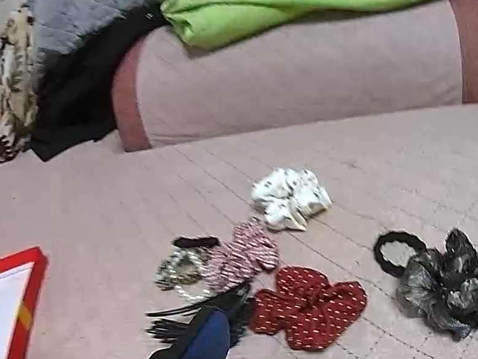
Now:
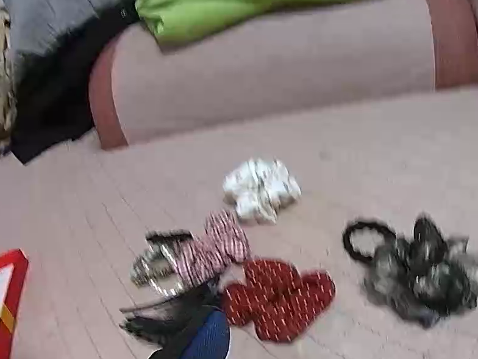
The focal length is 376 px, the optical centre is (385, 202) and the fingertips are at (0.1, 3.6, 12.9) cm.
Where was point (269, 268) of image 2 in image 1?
[299, 277]
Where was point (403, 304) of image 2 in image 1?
[435, 317]
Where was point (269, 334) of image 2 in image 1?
[300, 343]
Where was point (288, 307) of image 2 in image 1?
[319, 316]
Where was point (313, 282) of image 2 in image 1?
[345, 292]
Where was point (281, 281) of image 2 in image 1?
[313, 290]
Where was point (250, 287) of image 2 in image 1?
[281, 295]
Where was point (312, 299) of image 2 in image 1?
[345, 309]
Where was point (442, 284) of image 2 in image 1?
[475, 298]
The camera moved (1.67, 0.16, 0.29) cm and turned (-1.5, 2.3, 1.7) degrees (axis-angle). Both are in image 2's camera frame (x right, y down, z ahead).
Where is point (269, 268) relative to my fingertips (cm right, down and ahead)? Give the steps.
Match in image 1: (299, 277)
Lens distortion: too large to triangulate
Estimated depth ≈ 33.8 cm
Right of the camera ≈ -11.0 cm
Down from the camera ≈ 6.3 cm
Offset = (right, down, depth) - fingertips = (-11.0, 6.3, 33.8) - (0.1, 3.6, 12.9) = (-11.1, 2.7, 20.9) cm
Between the fingers? no
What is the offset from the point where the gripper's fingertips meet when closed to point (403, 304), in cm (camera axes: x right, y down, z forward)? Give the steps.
Match in image 1: (435, 317)
Lens distortion: small
Corrected for the turn = (435, 317) rotated by (1.5, -2.3, -1.7) degrees = (423, 305)
Disparity in x = 423 - 403 = 20 px
Pixels from centre = 423 - 385 = 38 px
Depth = (focal length × move right - pixels from centre × move ahead) / disparity = (376 × 1.67 - 38 × 0.29) / 20 = (627.92 - 11.02) / 20 = 616.9 / 20 = 30.8 cm
Right of the camera ≈ 1.5 cm
Down from the camera ≈ 8.7 cm
Offset = (right, down, depth) - fingertips = (1.5, 8.7, 30.8) - (0.1, 3.6, 12.9) = (1.4, 5.1, 17.9) cm
Between the fingers? no
